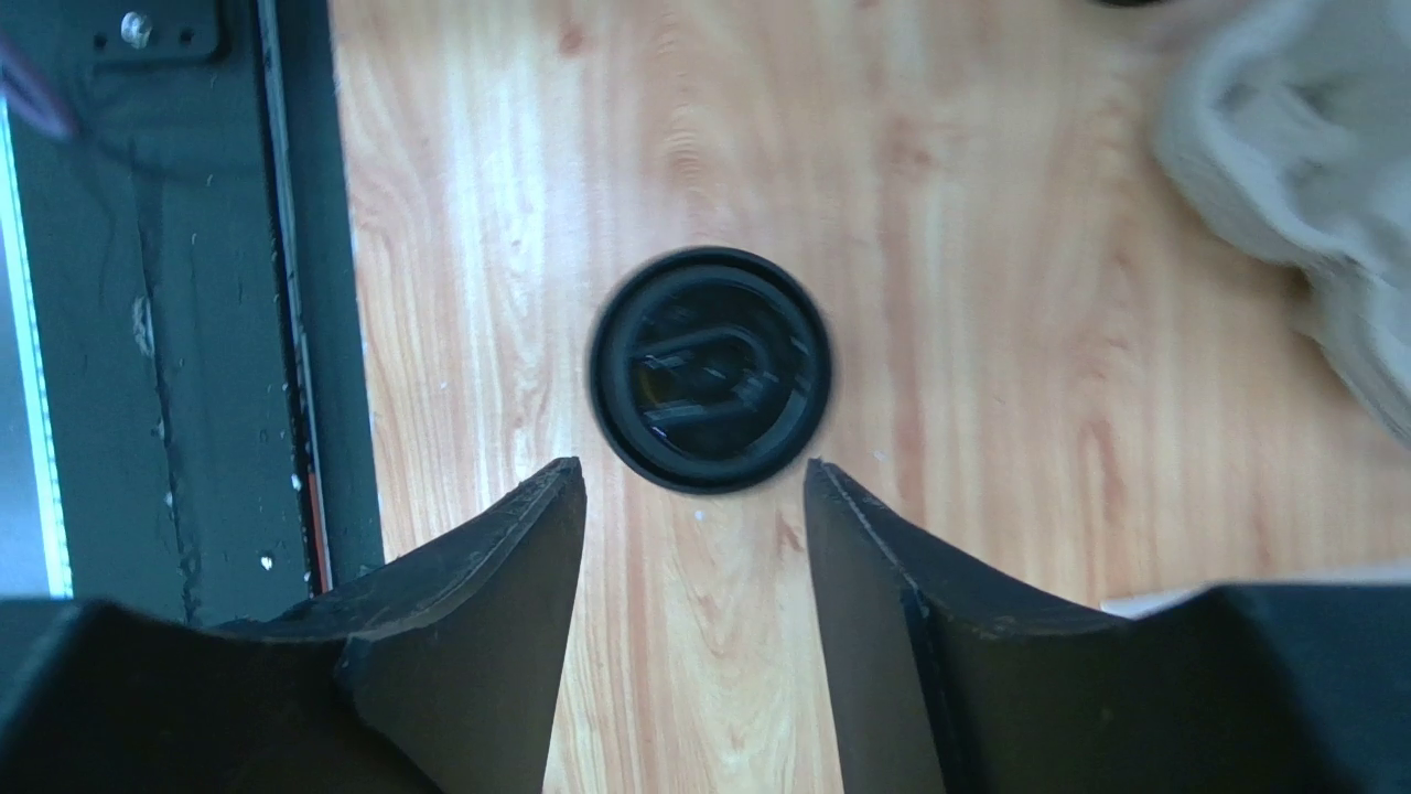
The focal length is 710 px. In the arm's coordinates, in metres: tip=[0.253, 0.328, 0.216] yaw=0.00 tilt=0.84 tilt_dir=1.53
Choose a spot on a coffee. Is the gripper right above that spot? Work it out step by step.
Coffee: pixel (713, 367)
Spot straight below the gripper: (686, 434)
Gap right in the image ≈ 0.009 m
Gap up in the image ≈ 0.022 m
Image right, in the arm's axes = (cos(yaw), sin(yaw)) = (cos(0.00), sin(0.00)) = (1.000, 0.000)
Image up, in the arm's axes = (-sin(yaw), cos(yaw)) = (0.000, 1.000)
Move = gap right × image right + gap up × image up = 0.009 × (1.000, 0.000) + 0.022 × (0.000, 1.000) = (0.009, 0.022) m
Target = tip + move = (0.253, 0.328) + (0.009, 0.022) = (0.262, 0.350) m
Distance to move = √(0.009² + 0.022²) = 0.024 m
Lined up (within 0.02 m)? 0.024 ≥ 0.02, so no
